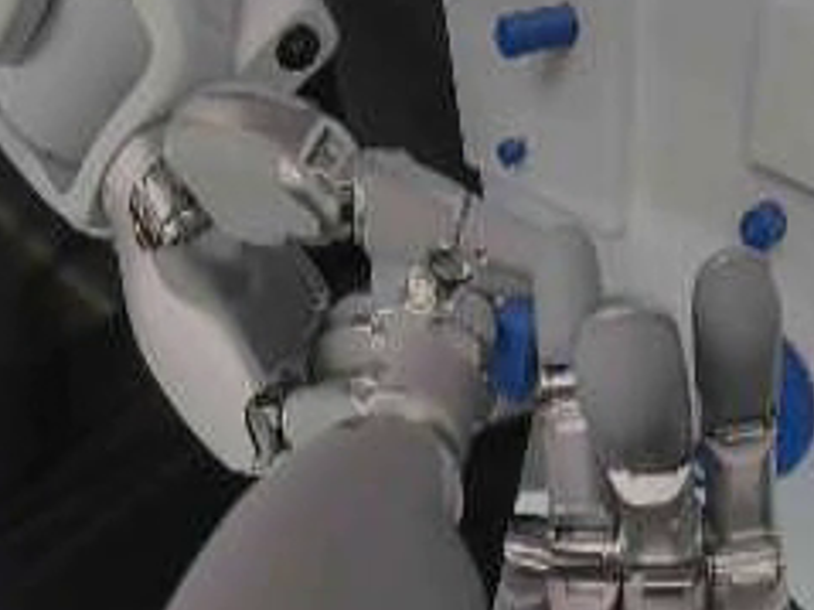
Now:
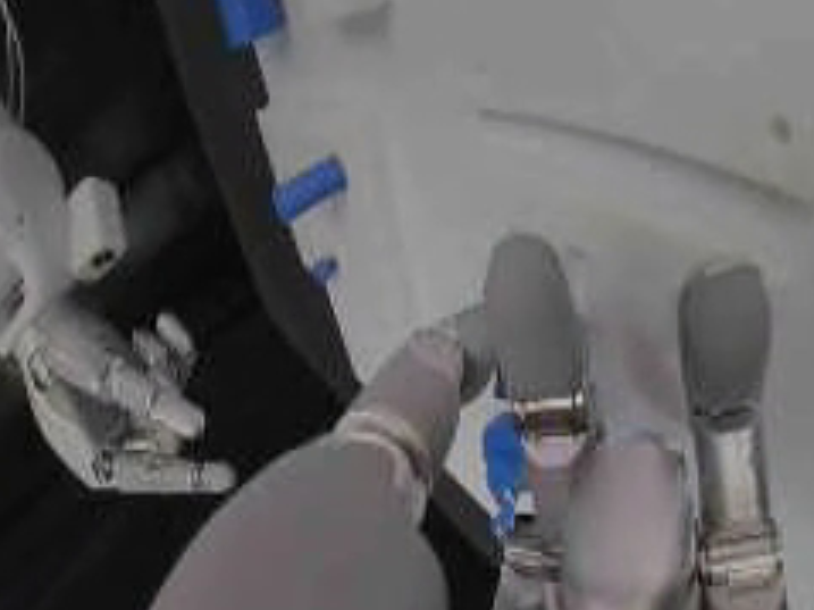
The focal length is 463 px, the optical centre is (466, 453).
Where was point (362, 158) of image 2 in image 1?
[600, 12]
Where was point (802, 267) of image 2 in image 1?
out of view
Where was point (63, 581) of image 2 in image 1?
[128, 497]
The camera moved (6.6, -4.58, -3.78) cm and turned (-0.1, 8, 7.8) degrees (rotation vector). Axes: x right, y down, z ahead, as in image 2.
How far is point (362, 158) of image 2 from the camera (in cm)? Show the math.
In image 1: (600, 12)
Lens distortion: too large to triangulate
Estimated depth ~ 19.9 cm
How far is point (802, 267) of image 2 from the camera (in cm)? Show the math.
In image 1: out of view, so can't triangulate
Estimated depth ~ 9.1 cm
